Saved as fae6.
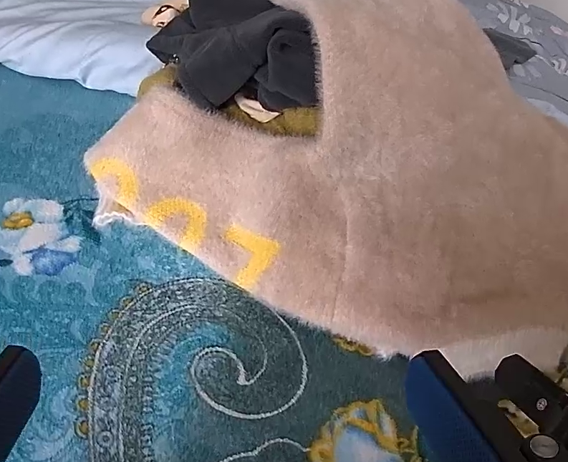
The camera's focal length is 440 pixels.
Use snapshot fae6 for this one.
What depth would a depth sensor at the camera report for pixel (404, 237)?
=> around 312 mm
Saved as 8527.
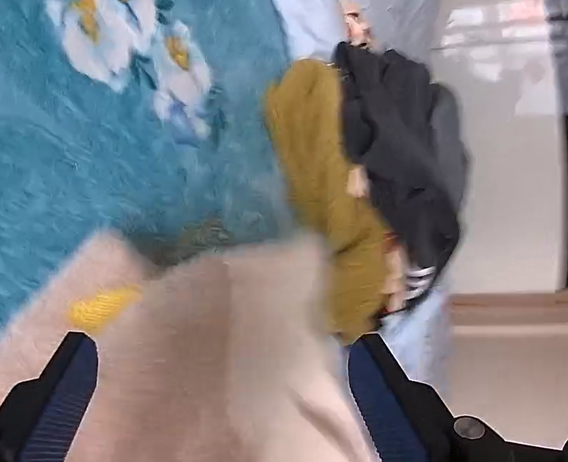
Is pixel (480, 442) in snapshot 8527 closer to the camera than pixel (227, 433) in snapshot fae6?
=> yep
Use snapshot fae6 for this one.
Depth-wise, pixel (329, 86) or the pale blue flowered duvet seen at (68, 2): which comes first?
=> pixel (329, 86)
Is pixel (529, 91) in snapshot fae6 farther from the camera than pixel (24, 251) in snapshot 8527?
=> yep
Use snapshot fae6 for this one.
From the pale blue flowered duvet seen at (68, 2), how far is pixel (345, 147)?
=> around 453 mm
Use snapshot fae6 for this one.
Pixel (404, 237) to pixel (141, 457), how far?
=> around 232 mm
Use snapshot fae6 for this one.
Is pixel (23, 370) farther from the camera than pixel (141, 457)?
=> nope
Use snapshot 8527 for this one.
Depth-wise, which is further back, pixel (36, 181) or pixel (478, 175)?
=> pixel (478, 175)
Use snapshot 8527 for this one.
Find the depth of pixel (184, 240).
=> around 310 mm
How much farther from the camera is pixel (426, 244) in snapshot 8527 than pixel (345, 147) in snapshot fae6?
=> 153 mm
